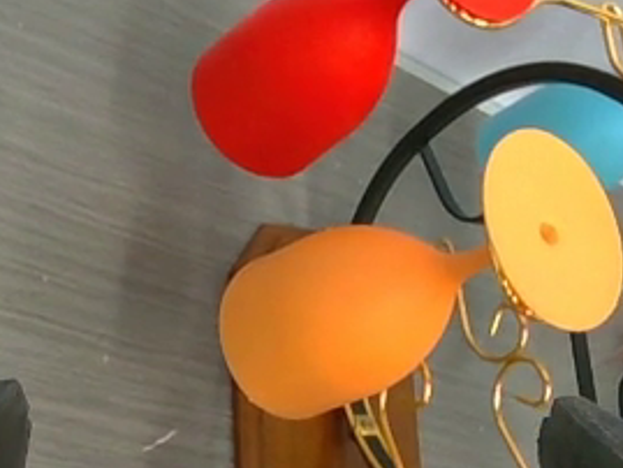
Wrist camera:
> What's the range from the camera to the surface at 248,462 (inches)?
about 20.7 inches
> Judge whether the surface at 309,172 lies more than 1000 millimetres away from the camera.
no
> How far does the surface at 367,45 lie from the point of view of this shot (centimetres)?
about 42.5 centimetres
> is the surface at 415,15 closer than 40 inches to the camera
yes
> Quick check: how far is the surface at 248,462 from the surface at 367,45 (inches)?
about 9.9 inches
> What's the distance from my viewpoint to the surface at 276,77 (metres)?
about 0.438 metres
